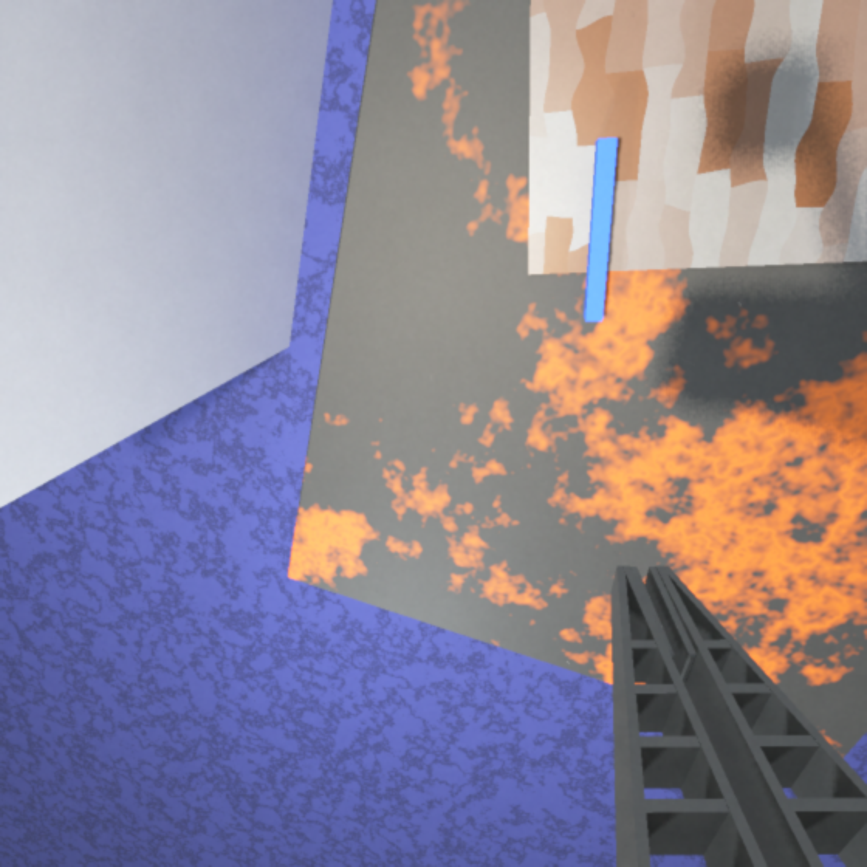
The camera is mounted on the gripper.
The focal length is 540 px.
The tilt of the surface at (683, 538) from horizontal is 0 degrees.
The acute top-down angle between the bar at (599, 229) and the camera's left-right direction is 88 degrees.
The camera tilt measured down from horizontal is 65 degrees.
